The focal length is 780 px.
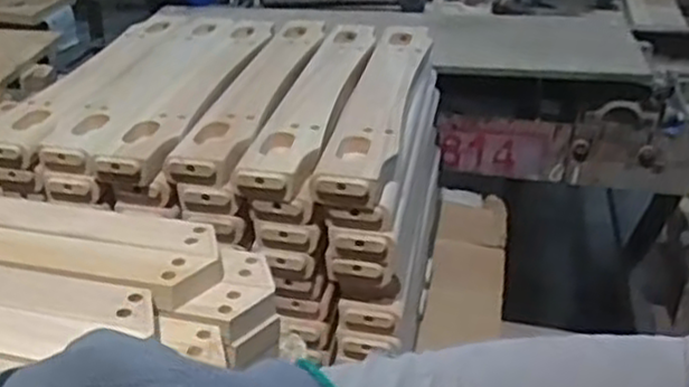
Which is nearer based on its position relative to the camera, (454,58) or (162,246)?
(162,246)

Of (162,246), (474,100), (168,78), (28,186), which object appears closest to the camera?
(162,246)

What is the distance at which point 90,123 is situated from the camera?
0.84 meters

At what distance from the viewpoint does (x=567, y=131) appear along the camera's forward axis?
1298 millimetres

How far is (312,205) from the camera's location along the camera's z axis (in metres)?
0.75

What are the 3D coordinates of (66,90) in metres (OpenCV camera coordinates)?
(-0.344, -0.129, 0.922)

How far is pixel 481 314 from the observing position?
120.0 cm

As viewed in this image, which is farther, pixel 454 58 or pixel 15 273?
pixel 454 58

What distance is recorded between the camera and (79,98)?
90.0 centimetres

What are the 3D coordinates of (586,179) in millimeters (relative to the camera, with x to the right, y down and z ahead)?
(391, -23, 1355)

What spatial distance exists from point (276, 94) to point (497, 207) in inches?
21.57

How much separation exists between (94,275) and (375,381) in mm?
292

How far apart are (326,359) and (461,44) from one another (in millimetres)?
786

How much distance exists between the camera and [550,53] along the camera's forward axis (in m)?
1.44

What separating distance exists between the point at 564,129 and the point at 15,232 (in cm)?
95.5

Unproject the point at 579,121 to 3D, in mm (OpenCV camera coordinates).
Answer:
(364, -113, 1294)

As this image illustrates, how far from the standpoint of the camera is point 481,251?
3.997 feet

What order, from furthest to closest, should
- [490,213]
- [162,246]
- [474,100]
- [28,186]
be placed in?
[474,100]
[490,213]
[28,186]
[162,246]

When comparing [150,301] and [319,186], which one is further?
[319,186]

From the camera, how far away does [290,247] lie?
77.6cm

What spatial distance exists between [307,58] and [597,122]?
49.6cm

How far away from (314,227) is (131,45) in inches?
18.57

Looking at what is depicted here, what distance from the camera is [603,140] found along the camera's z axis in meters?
1.31
